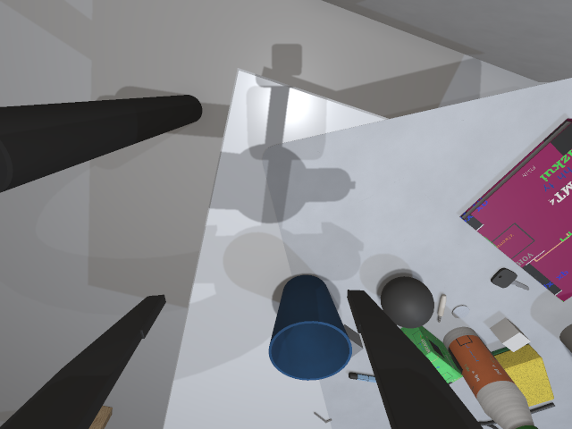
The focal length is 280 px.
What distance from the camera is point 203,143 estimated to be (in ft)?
3.31

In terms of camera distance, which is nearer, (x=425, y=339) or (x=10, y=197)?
(x=425, y=339)

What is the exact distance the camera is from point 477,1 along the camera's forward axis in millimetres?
549

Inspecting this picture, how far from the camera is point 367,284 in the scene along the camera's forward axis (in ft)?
1.26

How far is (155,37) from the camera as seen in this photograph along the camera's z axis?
876mm

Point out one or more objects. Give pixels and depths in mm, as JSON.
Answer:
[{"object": "plug", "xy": [441, 307], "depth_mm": 389}, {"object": "coin", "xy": [460, 311], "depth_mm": 399}, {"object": "book", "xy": [534, 213], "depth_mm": 327}, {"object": "bottle", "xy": [488, 380], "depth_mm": 342}, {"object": "key", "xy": [507, 279], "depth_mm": 373}, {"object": "cup", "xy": [308, 340], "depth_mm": 360}]

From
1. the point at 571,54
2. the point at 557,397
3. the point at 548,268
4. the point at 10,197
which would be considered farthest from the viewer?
the point at 10,197

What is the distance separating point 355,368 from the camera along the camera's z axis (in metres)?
0.45

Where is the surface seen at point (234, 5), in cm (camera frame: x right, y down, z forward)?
(-15.4, -62.6, 84.1)

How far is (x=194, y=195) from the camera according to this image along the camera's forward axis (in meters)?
1.09

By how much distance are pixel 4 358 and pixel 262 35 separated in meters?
2.02

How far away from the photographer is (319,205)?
0.34 metres

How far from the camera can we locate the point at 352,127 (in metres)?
0.30

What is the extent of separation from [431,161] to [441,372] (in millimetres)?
278

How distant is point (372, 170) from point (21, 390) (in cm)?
227.9

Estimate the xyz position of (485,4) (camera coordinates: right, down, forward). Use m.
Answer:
(0.391, -0.412, 0.549)

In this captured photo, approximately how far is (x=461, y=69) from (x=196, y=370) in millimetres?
1110

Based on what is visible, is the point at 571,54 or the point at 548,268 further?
the point at 571,54
